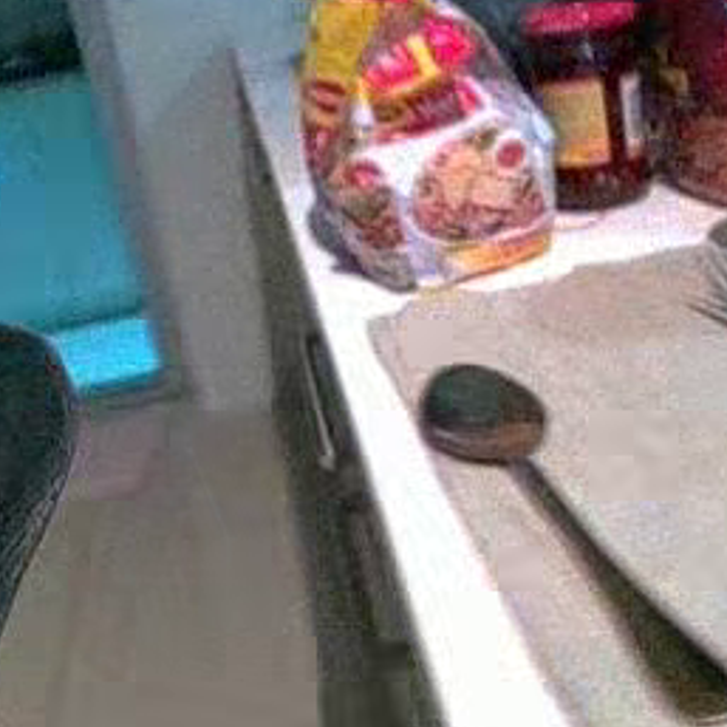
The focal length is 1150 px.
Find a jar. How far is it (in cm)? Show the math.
Position in the image: (584, 74)
Edges: (578, 0), (592, 207)
Size in the image = √((592 - 578)² + (207 - 0)²) = 207 px
Actual size ≈ 10.7 cm
Depth = focal length × actual size / size in the image = 1150 × 10.7 / 207 = 59.4 cm
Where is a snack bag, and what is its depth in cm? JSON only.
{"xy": [425, 145], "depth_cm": 52.7}
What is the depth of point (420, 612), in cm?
30.2
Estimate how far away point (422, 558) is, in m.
0.325
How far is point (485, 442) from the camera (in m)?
0.368
